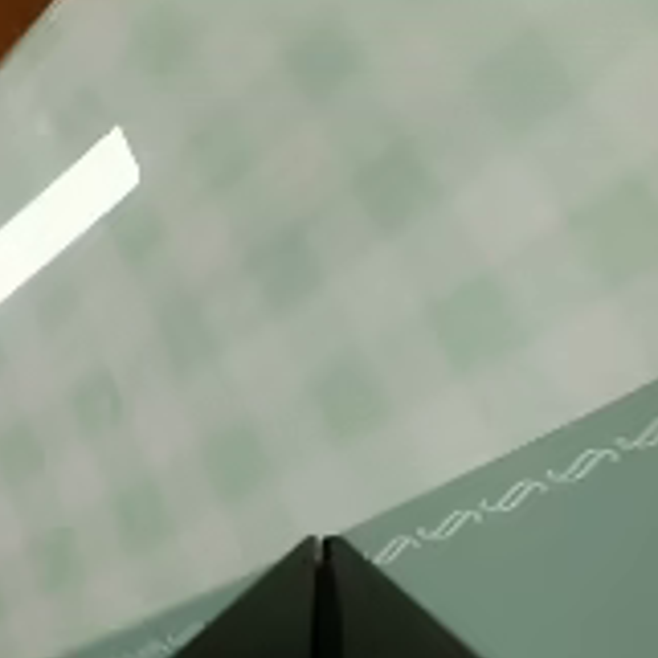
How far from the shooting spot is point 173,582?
534 millimetres

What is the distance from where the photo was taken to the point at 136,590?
0.548 m

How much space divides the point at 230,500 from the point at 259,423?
4.8cm

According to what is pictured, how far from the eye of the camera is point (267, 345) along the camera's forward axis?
0.504 metres

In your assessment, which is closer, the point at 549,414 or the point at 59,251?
the point at 549,414

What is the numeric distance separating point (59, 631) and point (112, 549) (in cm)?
7.3

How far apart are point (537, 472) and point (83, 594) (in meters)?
0.304

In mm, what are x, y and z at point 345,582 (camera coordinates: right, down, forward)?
(3, 45, 164)

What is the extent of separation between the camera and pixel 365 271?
0.475m

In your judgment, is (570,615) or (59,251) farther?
(59,251)

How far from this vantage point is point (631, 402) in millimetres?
400

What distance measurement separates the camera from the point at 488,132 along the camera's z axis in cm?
44.3

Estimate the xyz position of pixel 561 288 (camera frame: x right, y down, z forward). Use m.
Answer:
(0.104, -0.018, 0.421)

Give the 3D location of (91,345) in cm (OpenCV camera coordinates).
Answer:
(-14.5, 1.0, 57.0)

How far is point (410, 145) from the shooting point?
464mm

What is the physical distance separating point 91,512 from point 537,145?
13.28 inches

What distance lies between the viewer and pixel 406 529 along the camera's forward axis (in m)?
0.456

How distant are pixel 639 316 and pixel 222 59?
26.4 centimetres

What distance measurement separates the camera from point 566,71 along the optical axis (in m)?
0.422

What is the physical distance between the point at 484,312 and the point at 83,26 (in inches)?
12.12
